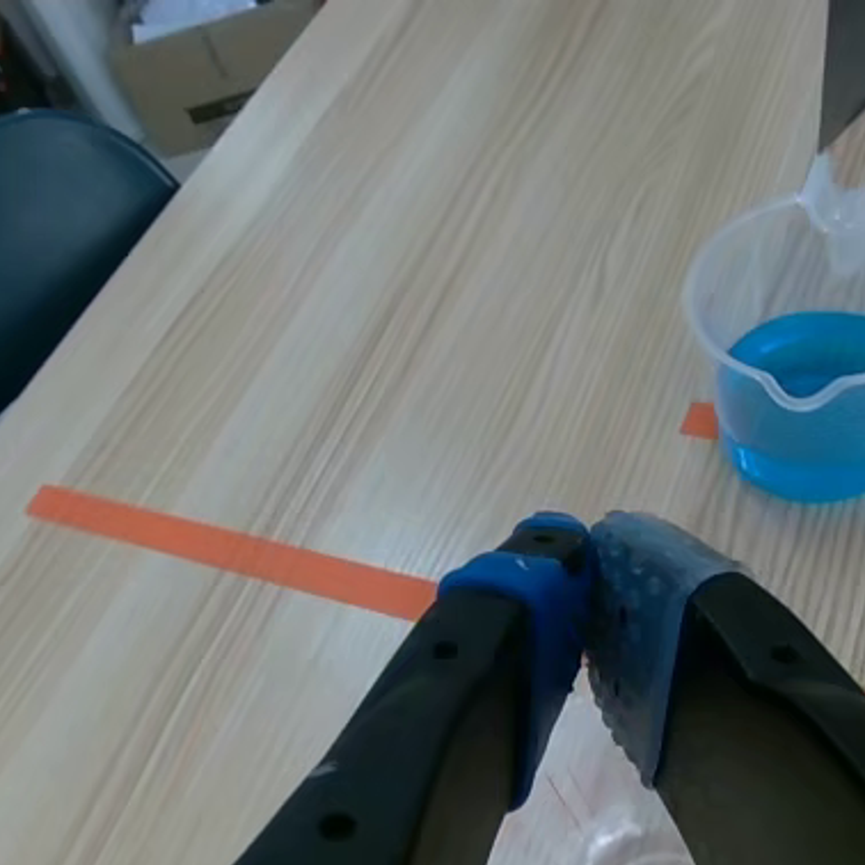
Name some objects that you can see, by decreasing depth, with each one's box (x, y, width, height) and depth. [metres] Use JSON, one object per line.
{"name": "cardboard box", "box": [110, 0, 208, 156], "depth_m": 2.036}
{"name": "orange tape strip", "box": [680, 403, 39, 39], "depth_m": 0.394}

